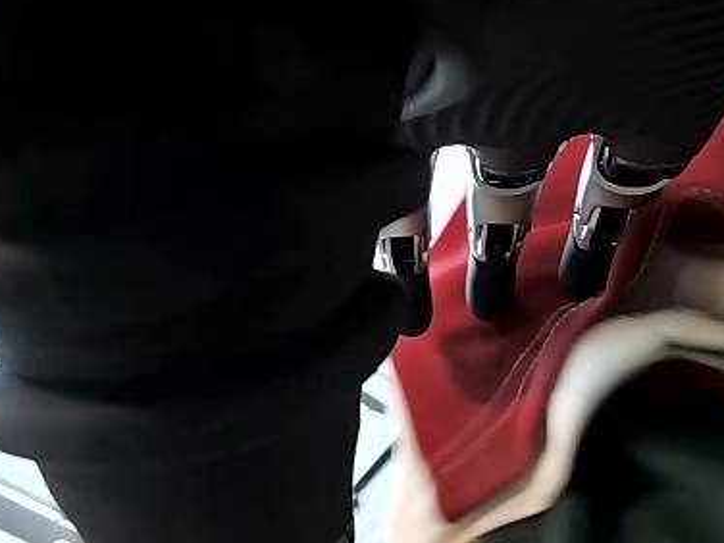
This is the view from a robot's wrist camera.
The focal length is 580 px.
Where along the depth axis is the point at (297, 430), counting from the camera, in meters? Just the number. 0.063
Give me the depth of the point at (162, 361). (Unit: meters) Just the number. 0.062
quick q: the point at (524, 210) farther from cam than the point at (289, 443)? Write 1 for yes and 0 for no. 1
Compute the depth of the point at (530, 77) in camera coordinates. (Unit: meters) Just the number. 0.076
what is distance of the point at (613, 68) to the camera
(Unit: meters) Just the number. 0.074
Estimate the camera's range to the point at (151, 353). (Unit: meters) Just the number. 0.062
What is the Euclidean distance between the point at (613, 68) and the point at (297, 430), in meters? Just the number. 0.058
